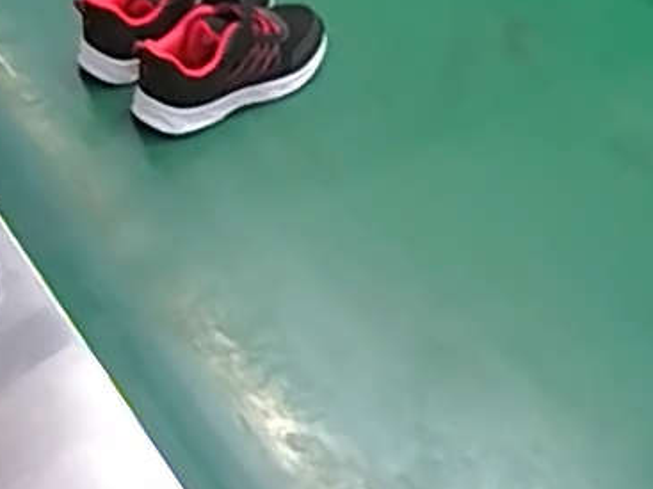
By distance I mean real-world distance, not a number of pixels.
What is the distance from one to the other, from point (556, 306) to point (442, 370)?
10.0cm

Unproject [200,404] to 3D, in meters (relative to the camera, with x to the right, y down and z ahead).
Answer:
(-0.082, 0.104, 0.650)

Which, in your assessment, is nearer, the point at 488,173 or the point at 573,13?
the point at 488,173

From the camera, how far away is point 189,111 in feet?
2.77

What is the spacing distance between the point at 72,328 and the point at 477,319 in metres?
0.28

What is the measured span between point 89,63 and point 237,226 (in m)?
0.23

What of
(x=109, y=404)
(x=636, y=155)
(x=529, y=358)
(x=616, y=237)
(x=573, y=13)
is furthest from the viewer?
(x=573, y=13)

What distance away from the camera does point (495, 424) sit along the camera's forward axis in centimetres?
66.9

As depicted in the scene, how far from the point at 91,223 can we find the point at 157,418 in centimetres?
19.2

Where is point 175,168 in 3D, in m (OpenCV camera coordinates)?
(-0.126, -0.064, 0.838)

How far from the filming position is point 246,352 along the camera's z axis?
0.69 metres

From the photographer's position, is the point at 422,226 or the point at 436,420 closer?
the point at 436,420

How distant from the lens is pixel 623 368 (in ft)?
2.30

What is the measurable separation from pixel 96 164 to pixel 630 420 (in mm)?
447

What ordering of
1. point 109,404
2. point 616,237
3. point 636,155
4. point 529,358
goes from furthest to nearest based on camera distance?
point 636,155
point 616,237
point 529,358
point 109,404

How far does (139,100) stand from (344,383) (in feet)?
1.08

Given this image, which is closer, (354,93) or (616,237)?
(616,237)

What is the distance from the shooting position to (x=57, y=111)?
863 mm

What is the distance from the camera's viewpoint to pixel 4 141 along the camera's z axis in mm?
807

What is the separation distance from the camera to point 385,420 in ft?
2.16

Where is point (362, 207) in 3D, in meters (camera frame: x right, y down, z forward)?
(0.027, -0.029, 0.807)

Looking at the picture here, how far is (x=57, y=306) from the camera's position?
2.221ft

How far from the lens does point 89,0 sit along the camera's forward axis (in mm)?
850
